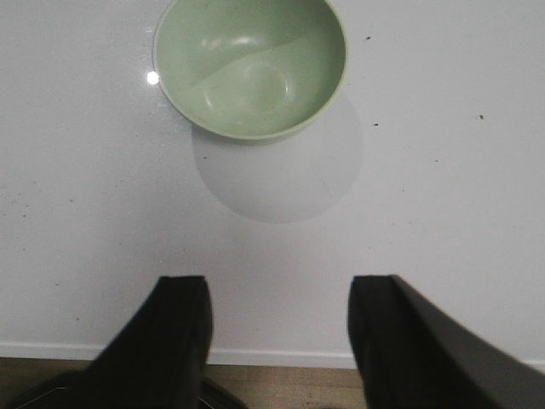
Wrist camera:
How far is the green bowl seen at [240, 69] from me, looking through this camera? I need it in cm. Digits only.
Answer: 35.4
